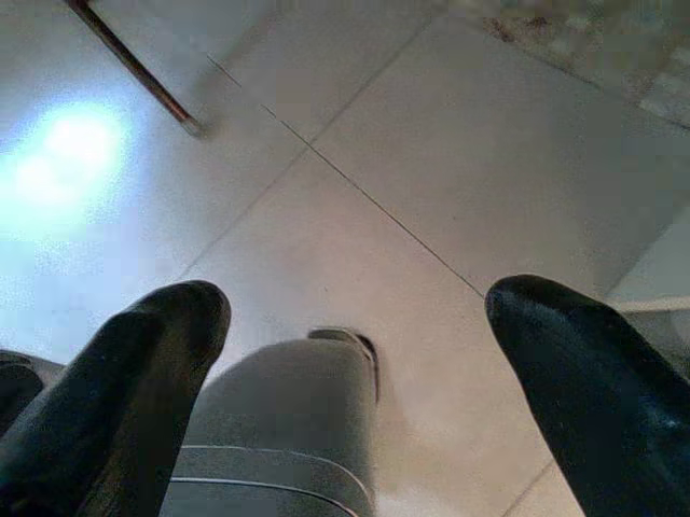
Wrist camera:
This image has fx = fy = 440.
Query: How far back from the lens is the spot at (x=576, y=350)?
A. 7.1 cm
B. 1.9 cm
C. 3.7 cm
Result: A. 7.1 cm
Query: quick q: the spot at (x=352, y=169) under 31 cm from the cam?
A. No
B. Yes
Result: A. No
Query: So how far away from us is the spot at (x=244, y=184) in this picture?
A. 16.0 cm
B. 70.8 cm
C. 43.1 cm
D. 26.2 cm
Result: B. 70.8 cm
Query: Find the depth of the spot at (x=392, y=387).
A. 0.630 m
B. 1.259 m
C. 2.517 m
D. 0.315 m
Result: A. 0.630 m
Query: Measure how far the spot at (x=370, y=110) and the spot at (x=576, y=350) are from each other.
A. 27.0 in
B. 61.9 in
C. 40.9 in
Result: A. 27.0 in
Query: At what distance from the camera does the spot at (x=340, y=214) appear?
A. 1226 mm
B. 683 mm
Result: B. 683 mm
